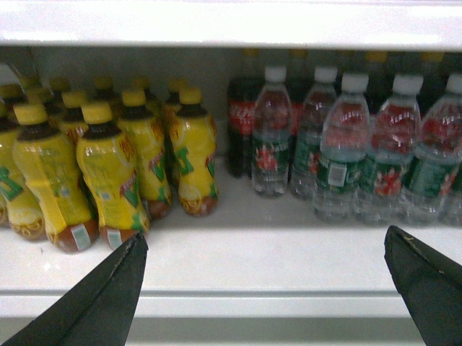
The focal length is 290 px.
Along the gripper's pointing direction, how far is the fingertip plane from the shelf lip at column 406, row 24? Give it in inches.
5.9 in
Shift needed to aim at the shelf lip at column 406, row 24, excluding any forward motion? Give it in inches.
right 4.3 in; up 2.4 in
